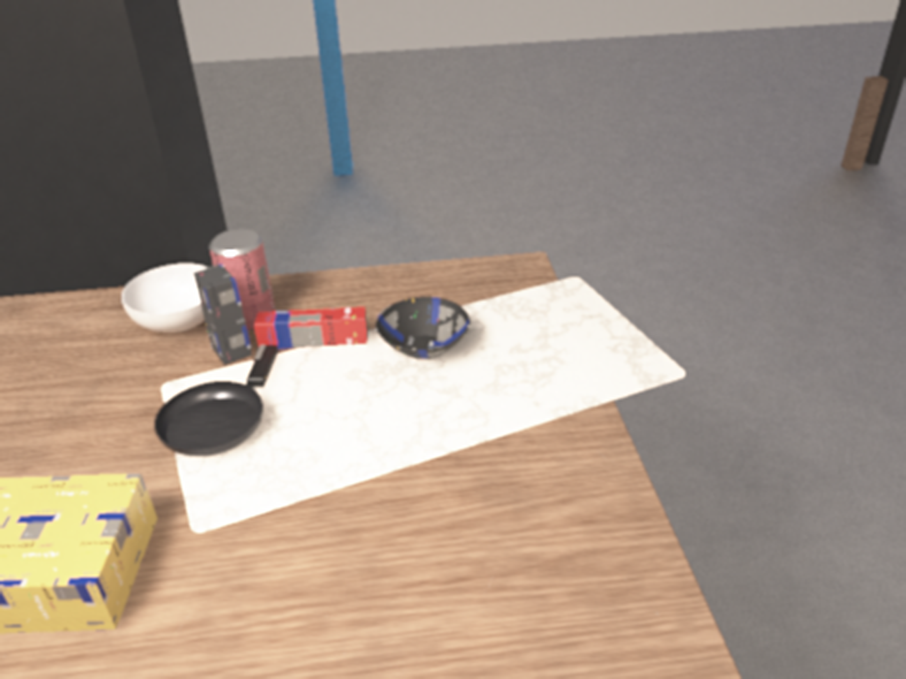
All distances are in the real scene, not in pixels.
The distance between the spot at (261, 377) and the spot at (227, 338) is 0.072 metres.
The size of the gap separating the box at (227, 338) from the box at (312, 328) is 0.012 metres.
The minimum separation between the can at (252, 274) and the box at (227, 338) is 0.014 metres.
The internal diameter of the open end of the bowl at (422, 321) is 0.116 metres.
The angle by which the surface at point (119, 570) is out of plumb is 0°.
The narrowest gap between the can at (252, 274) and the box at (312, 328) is 0.019 metres.
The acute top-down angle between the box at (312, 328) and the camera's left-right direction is 3°.
